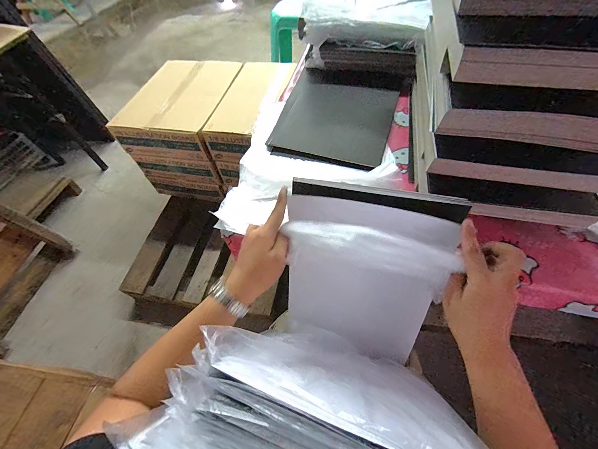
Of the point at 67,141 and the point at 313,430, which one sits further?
the point at 67,141

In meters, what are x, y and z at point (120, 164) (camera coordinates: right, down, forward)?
(-1.092, -0.369, 1.621)

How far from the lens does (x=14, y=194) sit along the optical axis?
142.4 centimetres

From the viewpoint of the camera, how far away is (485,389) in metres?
0.308

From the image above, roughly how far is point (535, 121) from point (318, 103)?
0.476 metres

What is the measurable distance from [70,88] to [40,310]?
50.70 inches

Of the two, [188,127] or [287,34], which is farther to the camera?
[287,34]

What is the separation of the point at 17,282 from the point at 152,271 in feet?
2.018

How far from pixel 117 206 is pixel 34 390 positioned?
1.115 metres

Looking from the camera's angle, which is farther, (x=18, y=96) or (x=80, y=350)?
(x=18, y=96)

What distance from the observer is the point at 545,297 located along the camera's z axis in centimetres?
41.6

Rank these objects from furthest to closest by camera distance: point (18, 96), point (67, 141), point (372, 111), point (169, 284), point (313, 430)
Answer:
point (67, 141) → point (18, 96) → point (169, 284) → point (372, 111) → point (313, 430)

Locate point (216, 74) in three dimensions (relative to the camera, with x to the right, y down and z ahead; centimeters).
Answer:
(-37.4, -67.8, 119.9)

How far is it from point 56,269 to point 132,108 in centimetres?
88.5

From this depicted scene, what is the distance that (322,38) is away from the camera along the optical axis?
2.361ft

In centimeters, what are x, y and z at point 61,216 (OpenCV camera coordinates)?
(-131.7, -4.5, 146.6)

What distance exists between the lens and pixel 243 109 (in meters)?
1.070

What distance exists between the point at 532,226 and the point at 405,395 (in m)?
0.355

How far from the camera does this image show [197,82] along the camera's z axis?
1155 mm

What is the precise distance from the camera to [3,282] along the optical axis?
1.152 meters

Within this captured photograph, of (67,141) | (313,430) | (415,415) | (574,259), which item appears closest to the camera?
(313,430)

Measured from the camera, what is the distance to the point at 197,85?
1142 millimetres

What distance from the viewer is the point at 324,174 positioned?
0.554m
